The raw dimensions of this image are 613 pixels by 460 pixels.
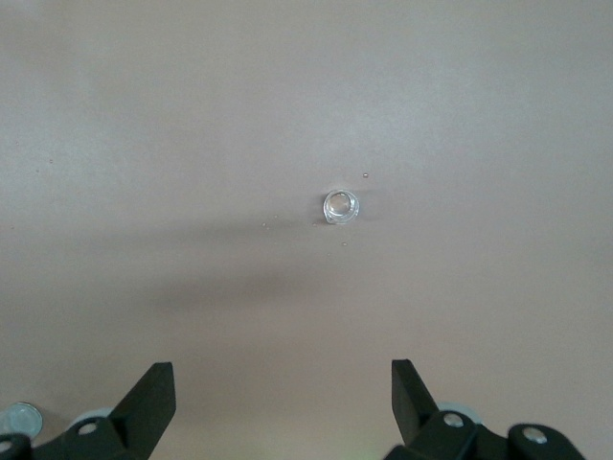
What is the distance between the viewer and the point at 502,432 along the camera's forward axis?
662mm

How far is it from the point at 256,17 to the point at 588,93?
51.9cm

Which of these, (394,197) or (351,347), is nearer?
(394,197)

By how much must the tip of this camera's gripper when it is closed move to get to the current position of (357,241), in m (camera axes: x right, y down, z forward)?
(0.091, -0.043, 0.442)

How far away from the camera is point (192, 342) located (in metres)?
0.64

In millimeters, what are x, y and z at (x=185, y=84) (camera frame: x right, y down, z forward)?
(-190, -226, 568)

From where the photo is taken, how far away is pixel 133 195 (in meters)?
0.60

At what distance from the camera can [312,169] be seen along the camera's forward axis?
587 millimetres

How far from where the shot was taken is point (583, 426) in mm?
655

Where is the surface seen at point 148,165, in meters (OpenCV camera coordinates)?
(-0.255, -0.106, 0.590)

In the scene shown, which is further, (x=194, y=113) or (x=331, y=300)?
(x=331, y=300)

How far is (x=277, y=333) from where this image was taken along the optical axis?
0.64 meters

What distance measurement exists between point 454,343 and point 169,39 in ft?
2.21

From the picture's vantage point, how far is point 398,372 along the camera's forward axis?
0.17m

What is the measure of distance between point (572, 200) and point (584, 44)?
23.5 cm

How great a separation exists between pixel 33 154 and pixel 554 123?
0.83m

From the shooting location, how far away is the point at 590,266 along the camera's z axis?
1.991 ft

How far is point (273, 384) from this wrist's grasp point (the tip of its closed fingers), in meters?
0.53

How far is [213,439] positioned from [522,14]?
0.87 m

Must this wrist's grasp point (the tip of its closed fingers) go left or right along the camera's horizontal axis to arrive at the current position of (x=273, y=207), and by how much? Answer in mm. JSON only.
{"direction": "left", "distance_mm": 46}

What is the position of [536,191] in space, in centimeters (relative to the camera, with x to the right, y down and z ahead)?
(36.5, -6.5, 58.9)

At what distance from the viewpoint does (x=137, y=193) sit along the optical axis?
1.962 feet

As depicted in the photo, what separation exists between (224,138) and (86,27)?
263 millimetres

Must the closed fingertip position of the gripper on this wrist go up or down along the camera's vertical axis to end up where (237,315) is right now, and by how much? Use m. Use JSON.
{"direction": "down", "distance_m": 0.083}
